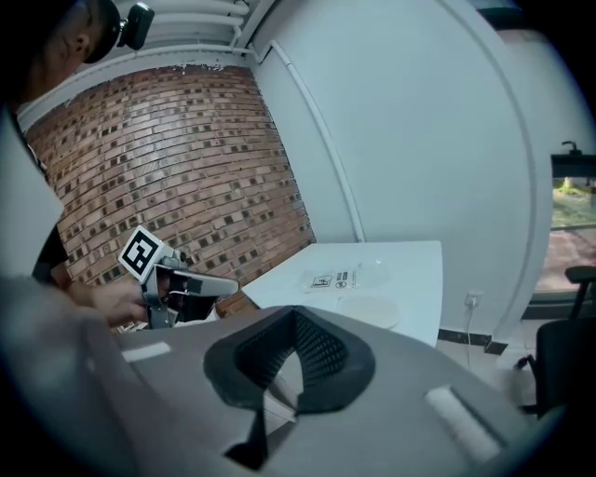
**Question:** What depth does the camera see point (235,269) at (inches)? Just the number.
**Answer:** 30.7

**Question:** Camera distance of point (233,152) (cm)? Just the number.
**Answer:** 77.9

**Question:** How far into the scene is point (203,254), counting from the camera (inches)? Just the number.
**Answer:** 26.7

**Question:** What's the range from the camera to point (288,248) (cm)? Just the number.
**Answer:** 100.8

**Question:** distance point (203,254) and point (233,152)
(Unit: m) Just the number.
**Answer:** 0.656

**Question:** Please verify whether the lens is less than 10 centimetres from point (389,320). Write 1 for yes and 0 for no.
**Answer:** 0

